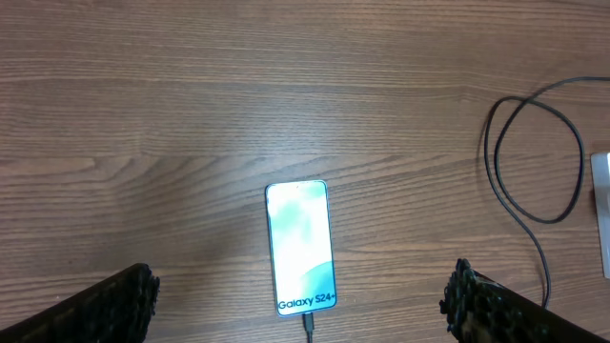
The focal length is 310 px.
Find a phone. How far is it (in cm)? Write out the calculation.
Location: (297, 199)
Endpoints: (295, 182), (307, 311)
Size in pixels = sqrt((307 - 295)^2 + (311 - 182)^2) = 130 px
Actual size: about 15.6 cm
Depth = focal length * actual size / size in pixels = 310 * 15.6 / 130 = 37.2 cm
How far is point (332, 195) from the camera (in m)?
0.398
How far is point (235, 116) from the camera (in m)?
0.375
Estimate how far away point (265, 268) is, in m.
0.372
